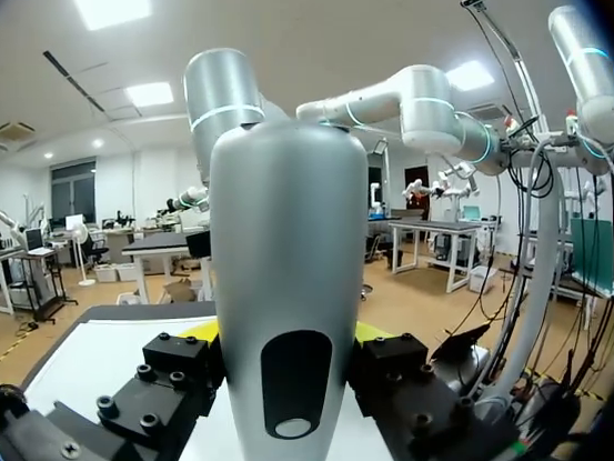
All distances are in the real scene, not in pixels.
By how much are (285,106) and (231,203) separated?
153.25 inches

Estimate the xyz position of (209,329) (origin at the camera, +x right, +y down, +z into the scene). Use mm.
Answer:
(-43, 44, 92)

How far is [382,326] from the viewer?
1.85 m

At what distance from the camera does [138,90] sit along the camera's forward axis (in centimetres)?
193.2

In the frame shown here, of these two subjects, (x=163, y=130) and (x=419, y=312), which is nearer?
(x=419, y=312)

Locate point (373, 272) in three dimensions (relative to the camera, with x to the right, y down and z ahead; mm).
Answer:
(1012, 630, 3417)

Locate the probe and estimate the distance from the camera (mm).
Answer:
[290,310], 69 mm

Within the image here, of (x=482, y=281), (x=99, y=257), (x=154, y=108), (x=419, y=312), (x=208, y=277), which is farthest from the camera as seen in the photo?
(x=99, y=257)

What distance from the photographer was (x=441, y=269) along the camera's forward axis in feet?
10.88

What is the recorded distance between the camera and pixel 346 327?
0.261ft

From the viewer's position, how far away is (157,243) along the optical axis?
1.45m

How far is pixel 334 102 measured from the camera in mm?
582

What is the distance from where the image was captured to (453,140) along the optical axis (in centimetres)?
38.9

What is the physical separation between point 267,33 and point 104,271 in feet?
12.51

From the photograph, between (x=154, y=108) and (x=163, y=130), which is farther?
(x=163, y=130)

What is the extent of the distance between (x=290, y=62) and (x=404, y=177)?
4.25 m

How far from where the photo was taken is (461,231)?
7.314ft

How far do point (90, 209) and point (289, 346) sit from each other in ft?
20.12
